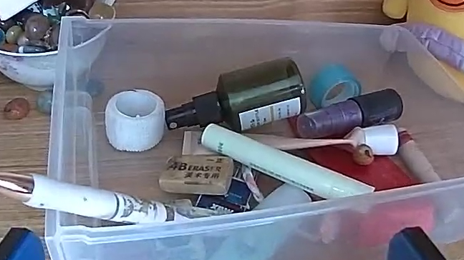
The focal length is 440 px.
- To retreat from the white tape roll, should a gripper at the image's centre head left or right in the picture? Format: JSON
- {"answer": "right"}
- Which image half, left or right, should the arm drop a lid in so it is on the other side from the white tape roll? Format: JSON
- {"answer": "right"}
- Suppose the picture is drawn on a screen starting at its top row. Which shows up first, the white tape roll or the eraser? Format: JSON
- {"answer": "the white tape roll"}
